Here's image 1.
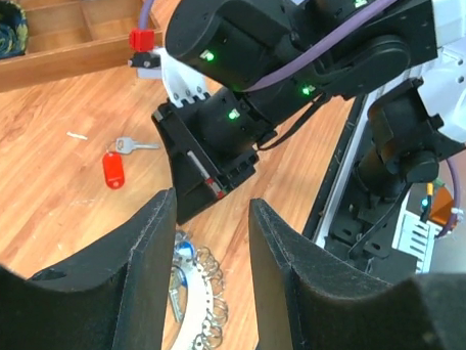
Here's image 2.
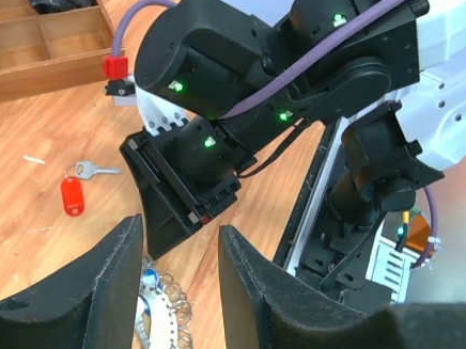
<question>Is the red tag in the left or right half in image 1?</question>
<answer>Left.</answer>
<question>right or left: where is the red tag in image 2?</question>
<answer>Left.</answer>
